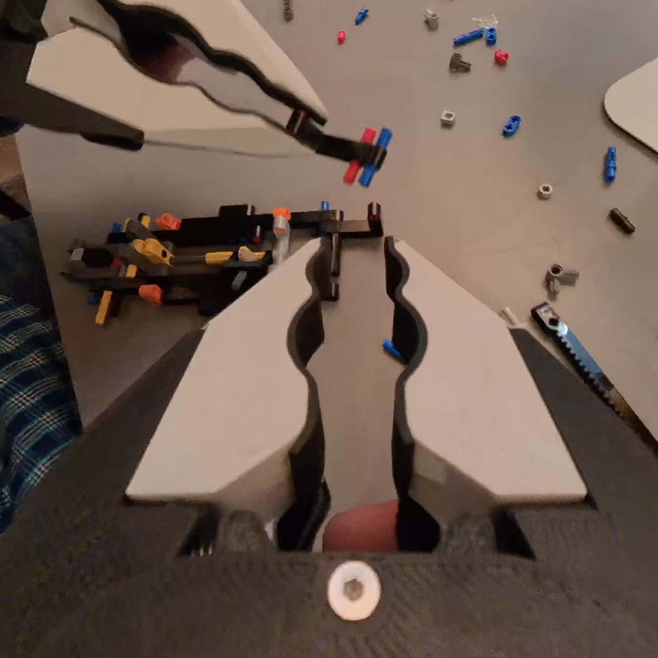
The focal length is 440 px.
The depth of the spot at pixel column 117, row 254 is 27.6 centimetres.
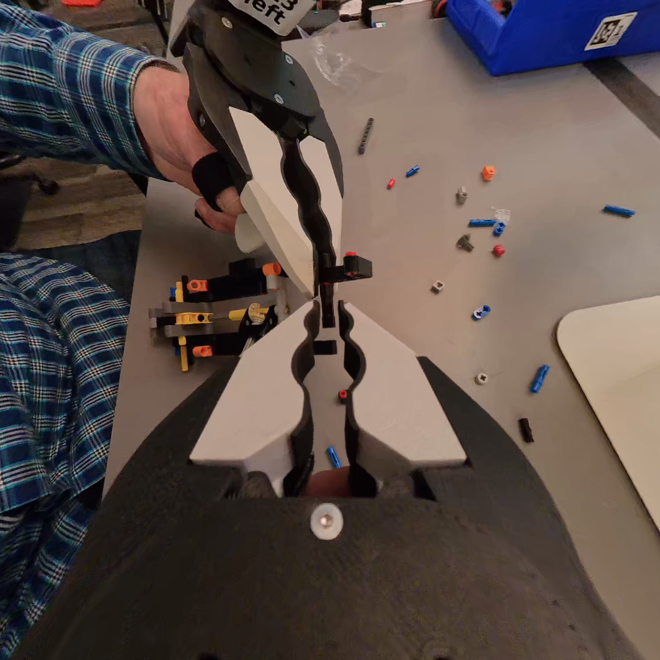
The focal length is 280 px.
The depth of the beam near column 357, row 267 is 13.5 centimetres.
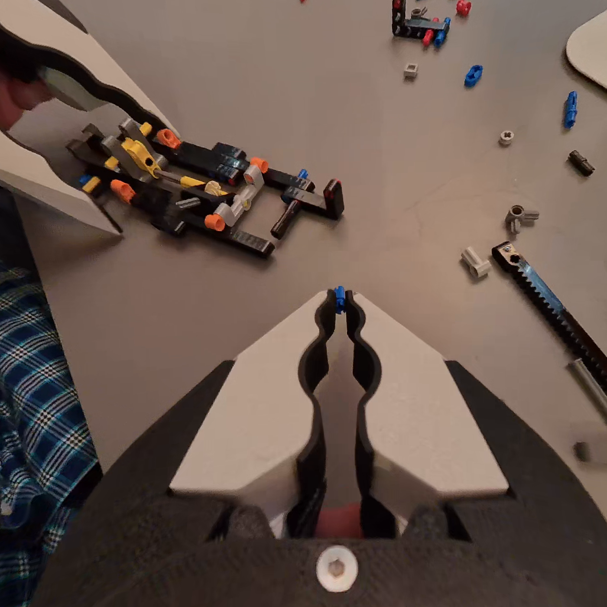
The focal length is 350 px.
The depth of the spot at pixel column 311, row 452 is 6.9 centimetres.
